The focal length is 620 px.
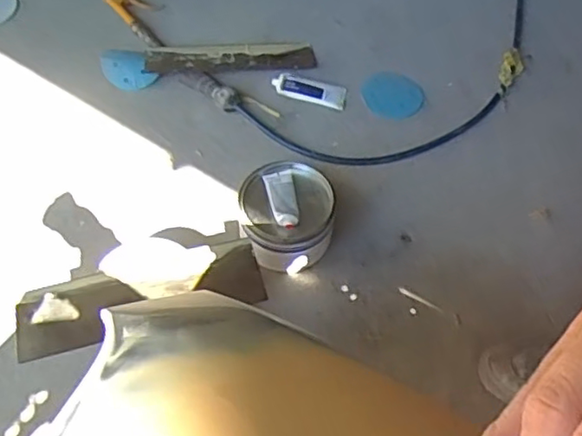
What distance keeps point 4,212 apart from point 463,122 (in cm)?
84.4

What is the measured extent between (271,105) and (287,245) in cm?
32.4

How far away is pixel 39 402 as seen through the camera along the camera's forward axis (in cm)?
86.0

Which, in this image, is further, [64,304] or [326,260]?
[326,260]

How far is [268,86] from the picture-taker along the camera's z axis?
3.716 ft

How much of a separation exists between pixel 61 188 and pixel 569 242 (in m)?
0.839

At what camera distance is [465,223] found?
1.044m

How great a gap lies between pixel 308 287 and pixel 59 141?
50.8cm

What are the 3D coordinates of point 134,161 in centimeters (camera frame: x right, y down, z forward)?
(-26.6, -9.7, 106.1)

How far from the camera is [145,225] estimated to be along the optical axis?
1005mm

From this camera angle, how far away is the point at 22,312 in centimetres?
77.7

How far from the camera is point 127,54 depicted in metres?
1.128

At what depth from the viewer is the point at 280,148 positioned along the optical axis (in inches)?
42.61

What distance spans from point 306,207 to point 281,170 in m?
0.073

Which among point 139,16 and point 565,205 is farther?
point 139,16

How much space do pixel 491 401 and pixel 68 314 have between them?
1.845 ft

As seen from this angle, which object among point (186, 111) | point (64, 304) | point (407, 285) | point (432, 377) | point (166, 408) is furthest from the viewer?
point (186, 111)

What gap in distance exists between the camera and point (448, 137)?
1121 millimetres

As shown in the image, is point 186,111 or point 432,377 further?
point 186,111

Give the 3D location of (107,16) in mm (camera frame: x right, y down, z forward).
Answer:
(-341, -376, 1157)

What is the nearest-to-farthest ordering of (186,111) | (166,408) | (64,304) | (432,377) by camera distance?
(166,408) < (64,304) < (432,377) < (186,111)

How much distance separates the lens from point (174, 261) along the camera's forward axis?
80.1cm

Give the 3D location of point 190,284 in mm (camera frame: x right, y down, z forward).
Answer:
(-127, 84, 791)
